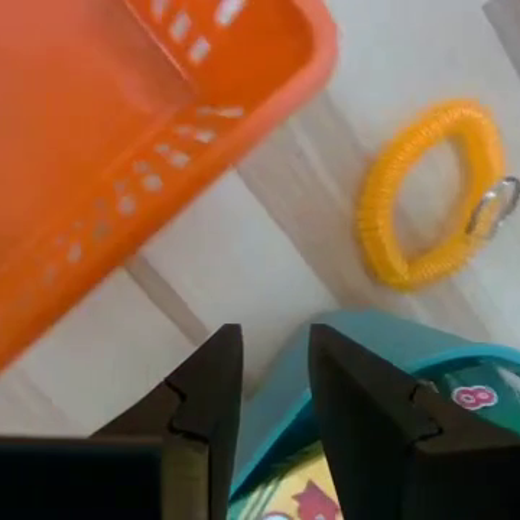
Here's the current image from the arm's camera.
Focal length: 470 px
<question>how far left right up down to get on the orange basket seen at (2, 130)</question>
<answer>Just 2.8 inches to the left and 1.8 inches up.</answer>
<question>I want to know how far the orange basket is from the camera.</question>
<answer>The camera is 4.9 inches from the orange basket.</answer>
